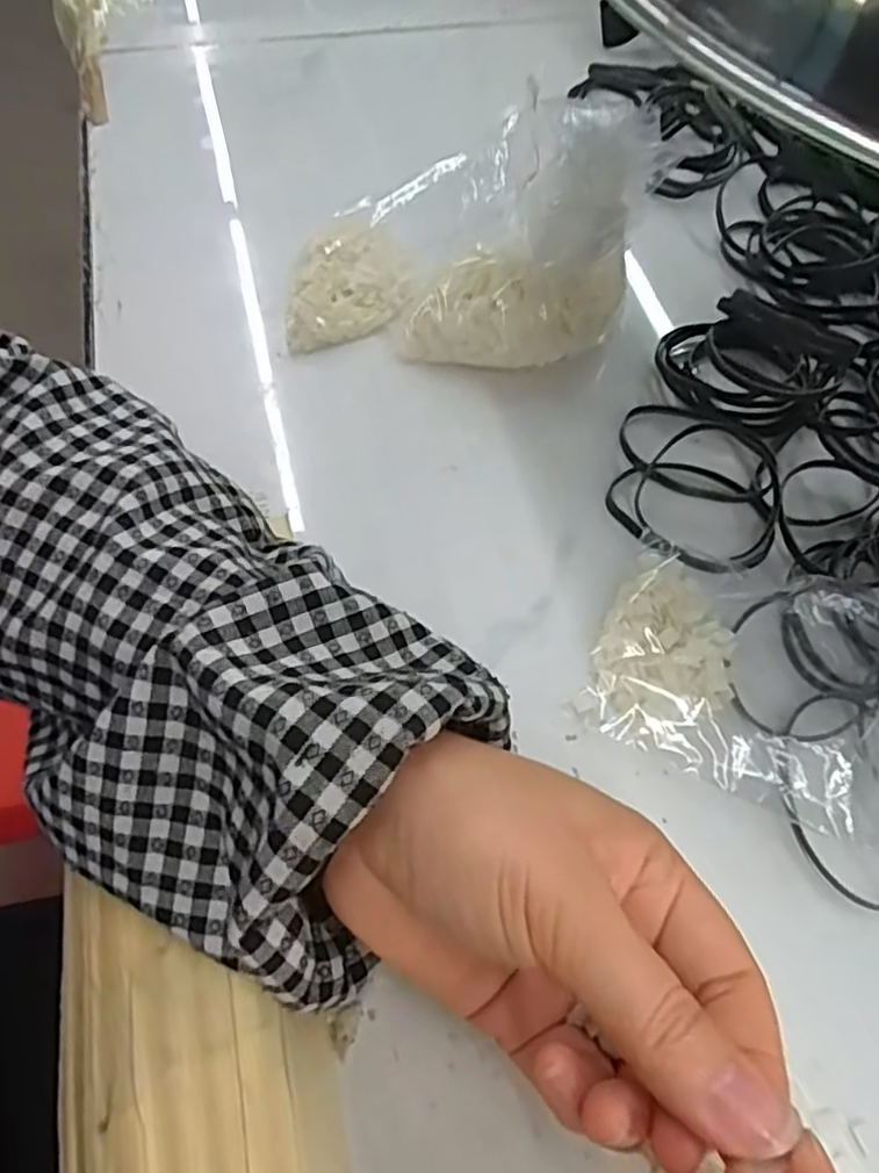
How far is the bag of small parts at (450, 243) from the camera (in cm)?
33.3
